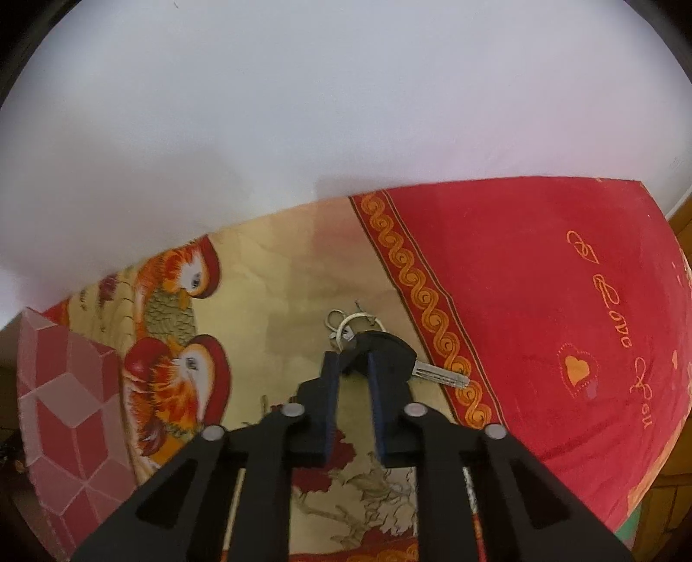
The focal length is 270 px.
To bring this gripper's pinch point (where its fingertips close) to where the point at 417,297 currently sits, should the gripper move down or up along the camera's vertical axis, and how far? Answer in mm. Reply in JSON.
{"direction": "up", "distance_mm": 31}

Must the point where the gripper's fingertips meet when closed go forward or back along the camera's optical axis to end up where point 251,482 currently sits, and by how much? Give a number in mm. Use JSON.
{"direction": "back", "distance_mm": 85}

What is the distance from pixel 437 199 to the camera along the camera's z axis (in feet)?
0.661

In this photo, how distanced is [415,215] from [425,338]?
95 millimetres

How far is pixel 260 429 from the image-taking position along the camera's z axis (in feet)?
0.204

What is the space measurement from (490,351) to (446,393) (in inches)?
1.59

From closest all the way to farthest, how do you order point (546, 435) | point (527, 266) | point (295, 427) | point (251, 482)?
point (251, 482)
point (295, 427)
point (546, 435)
point (527, 266)

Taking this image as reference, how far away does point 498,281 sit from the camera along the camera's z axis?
17.0 cm

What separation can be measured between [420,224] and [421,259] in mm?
31

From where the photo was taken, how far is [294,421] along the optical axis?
66 mm

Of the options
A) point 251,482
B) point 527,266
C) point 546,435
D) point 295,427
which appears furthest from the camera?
point 527,266

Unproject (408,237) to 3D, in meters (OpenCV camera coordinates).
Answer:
(0.041, -0.037, 0.187)

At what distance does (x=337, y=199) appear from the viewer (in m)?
0.205

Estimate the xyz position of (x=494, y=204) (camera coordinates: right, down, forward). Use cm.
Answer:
(12.4, -7.3, 20.1)

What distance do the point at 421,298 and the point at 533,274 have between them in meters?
0.099

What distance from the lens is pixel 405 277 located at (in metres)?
0.174

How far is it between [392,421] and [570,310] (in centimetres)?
19.1

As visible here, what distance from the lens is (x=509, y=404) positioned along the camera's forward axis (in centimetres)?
13.6

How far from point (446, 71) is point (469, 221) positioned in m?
0.117

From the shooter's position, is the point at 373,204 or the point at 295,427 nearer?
the point at 295,427

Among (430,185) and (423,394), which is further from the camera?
(430,185)

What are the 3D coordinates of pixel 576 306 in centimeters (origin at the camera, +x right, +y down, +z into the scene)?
(18.7, 1.5, 16.4)

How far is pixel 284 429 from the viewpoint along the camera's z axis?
0.206 ft

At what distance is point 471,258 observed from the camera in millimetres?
177

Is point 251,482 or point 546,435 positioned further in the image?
point 546,435

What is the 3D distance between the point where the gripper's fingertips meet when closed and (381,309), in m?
0.046

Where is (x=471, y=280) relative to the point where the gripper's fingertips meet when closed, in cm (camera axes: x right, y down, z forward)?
(8.1, -4.2, 4.2)
